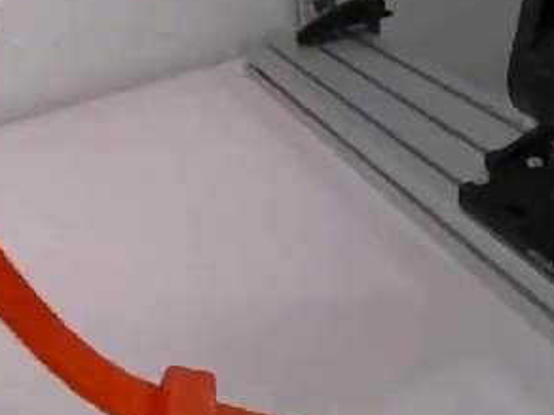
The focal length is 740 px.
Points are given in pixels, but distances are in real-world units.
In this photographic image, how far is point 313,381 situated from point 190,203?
23.2 cm

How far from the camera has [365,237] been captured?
1.798 feet

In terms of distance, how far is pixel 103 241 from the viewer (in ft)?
1.924

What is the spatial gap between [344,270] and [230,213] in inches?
4.78

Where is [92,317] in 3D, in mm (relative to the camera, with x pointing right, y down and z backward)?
(-129, 77, -504)

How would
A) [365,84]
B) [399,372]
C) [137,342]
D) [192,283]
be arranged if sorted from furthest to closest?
[365,84] → [192,283] → [137,342] → [399,372]

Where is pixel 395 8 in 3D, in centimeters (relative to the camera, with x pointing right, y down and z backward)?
(14.2, -24.3, -93.7)

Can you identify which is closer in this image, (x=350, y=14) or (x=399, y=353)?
(x=399, y=353)

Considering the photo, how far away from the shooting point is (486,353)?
43.8 centimetres

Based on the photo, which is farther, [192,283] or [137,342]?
[192,283]

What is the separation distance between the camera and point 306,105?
2.283 feet

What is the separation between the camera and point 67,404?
43.5cm

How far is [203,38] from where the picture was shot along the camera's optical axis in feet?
2.875

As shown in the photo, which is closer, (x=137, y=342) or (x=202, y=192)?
(x=137, y=342)

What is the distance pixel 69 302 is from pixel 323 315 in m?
0.184

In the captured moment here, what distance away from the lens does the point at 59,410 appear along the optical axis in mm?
430

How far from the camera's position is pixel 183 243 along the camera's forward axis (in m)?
0.571

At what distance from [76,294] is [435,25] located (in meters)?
0.637

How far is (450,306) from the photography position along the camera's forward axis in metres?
0.476

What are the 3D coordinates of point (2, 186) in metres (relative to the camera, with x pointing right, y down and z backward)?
(-0.266, -0.021, -0.691)

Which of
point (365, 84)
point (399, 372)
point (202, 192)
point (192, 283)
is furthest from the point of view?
point (365, 84)

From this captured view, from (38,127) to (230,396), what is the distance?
48.7 centimetres

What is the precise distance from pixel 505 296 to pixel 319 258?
12.6cm
